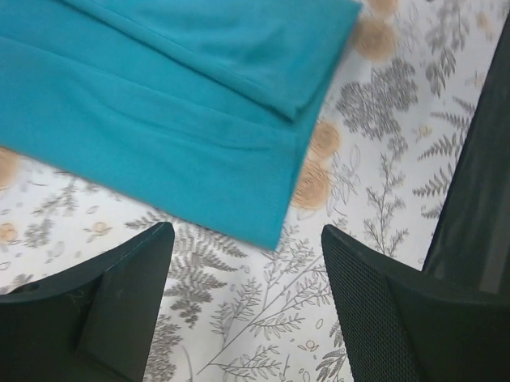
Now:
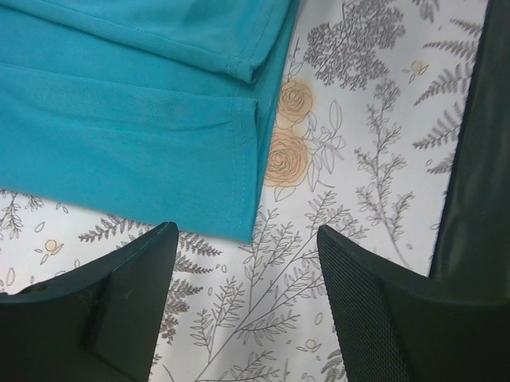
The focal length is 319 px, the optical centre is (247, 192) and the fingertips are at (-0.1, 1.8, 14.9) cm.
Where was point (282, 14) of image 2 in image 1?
[326, 69]
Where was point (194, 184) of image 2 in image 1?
[235, 194]
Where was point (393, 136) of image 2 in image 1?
[397, 182]
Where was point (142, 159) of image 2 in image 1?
[193, 166]
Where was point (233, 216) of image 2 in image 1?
[263, 226]
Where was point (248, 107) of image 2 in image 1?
[289, 139]
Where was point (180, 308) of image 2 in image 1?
[204, 298]
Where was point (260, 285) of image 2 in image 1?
[275, 288]
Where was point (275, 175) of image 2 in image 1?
[300, 198]
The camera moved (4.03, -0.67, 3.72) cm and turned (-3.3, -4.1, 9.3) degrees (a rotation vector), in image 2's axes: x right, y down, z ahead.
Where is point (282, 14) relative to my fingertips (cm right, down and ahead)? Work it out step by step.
Same point in image 1: (326, 69)
Lens distortion: small
Corrected for the turn = (326, 69) rotated by (3.3, 4.1, -9.3) degrees = (329, 31)
Disparity in x = 329 - 282 = 47 px
Pixels from centre = 329 - 247 = 82 px
Depth = (focal length * move right - pixels from centre * move ahead) / disparity = (319 * 4.03 - 82 * 3.72) / 47 = (1285.57 - 305.04) / 47 = 980.53 / 47 = 20.9 cm
Right of the camera = (x - centre x) * depth / focal length = (282 - 247) * 20.9 / 319 = 2.3 cm
Down from the camera = (y - centre y) * depth / focal length = (14 - 192) * 20.9 / 319 = -11.7 cm
From the fingertips = (right, down, depth) - fingertips = (2.3, -11.7, 20.9) - (-0.1, 1.8, 14.9) = (2.4, -13.5, 6.0) cm
Would the fingertips close on that exact spot? no
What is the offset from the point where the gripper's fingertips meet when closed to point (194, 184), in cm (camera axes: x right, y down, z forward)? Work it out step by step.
Same point in image 1: (235, 194)
Lens distortion: small
Corrected for the turn = (235, 194) rotated by (3.3, 4.1, -9.3) degrees = (257, 176)
Disparity in x = 257 - 194 = 63 px
Pixels from centre = 257 - 247 = 10 px
Depth = (focal length * move right - pixels from centre * move ahead) / disparity = (319 * 4.03 - 10 * 3.72) / 63 = (1285.57 - 37.2) / 63 = 1248.37 / 63 = 19.8 cm
Right of the camera = (x - centre x) * depth / focal length = (194 - 247) * 19.8 / 319 = -3.3 cm
Down from the camera = (y - centre y) * depth / focal length = (184 - 192) * 19.8 / 319 = -0.5 cm
From the fingertips = (right, down, depth) - fingertips = (-3.3, -0.5, 19.8) - (-0.1, 1.8, 14.9) = (-3.2, -2.3, 4.9) cm
Would the fingertips close on that exact spot? no
